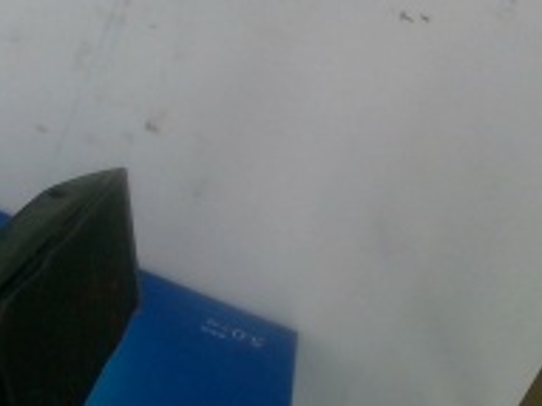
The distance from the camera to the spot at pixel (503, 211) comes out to 32.9 centimeters.
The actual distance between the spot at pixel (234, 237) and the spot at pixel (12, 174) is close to 12.2 centimeters.
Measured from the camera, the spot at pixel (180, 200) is 33.8 centimeters away.
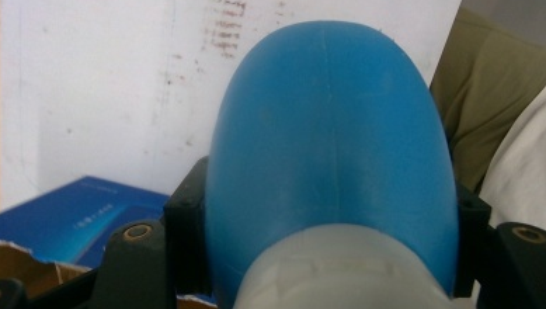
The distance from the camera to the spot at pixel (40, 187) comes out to 42.3 centimeters.
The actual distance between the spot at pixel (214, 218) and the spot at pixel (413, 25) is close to 33.8 centimeters.
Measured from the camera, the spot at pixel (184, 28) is 34.8 centimeters away.
